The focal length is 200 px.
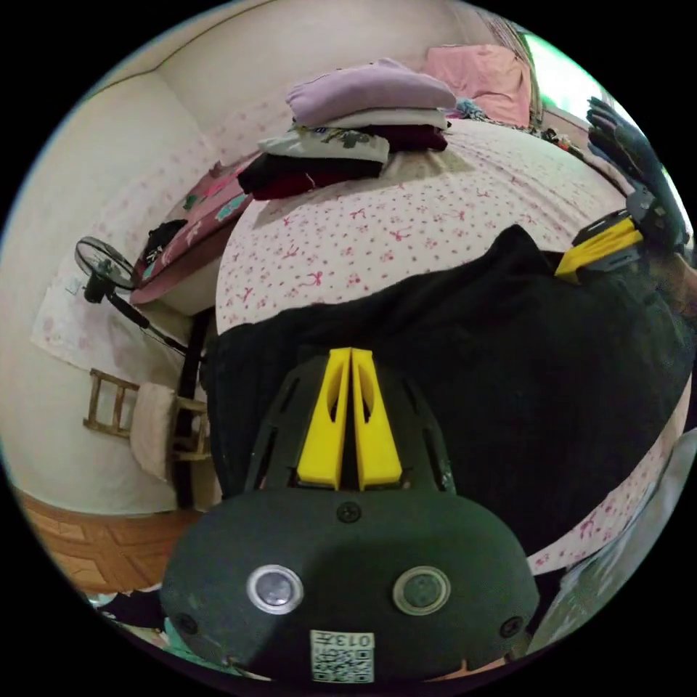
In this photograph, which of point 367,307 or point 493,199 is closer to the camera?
point 367,307

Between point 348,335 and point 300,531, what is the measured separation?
0.151 m

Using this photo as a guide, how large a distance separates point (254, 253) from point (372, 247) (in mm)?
235

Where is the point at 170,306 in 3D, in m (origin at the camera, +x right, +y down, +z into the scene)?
(-1.477, -0.392, 1.254)

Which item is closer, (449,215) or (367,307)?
(367,307)

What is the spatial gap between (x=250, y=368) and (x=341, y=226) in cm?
26.0

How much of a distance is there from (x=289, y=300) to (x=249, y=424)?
0.167 metres

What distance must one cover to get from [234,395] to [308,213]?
0.351 meters

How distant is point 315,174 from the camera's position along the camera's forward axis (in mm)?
322

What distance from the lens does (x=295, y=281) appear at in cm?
27.4

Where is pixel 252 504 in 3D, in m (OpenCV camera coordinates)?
(-0.029, 0.043, 0.045)

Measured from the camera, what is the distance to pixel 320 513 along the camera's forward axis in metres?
0.045

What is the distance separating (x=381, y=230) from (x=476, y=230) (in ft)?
0.451

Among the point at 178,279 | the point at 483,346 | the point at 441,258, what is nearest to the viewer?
the point at 483,346

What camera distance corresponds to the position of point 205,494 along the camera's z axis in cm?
116.0

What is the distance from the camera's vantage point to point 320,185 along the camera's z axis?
357 mm

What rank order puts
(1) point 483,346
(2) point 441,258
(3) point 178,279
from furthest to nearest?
(3) point 178,279 → (2) point 441,258 → (1) point 483,346

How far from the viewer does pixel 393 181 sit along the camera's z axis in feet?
1.032

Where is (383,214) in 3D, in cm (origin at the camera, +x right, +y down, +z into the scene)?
(5.0, -22.1, 27.9)

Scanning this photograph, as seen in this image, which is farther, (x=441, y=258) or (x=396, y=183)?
(x=396, y=183)

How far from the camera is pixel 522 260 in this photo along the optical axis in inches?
5.95

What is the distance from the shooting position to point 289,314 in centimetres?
20.4

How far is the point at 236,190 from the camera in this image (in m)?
0.837
